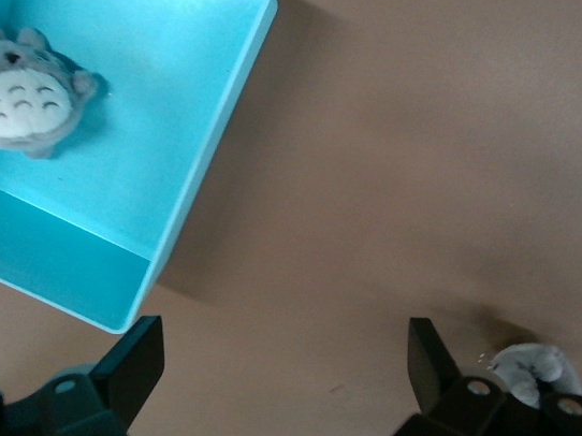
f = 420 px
Input: Should the camera swing left or right to carry the white belly away from the centre of the view?
Options: right | left
Output: right
Input: If grasping right here misses the white belly, should the retry be further to the left or right in the camera view?
Options: right | left
Output: left
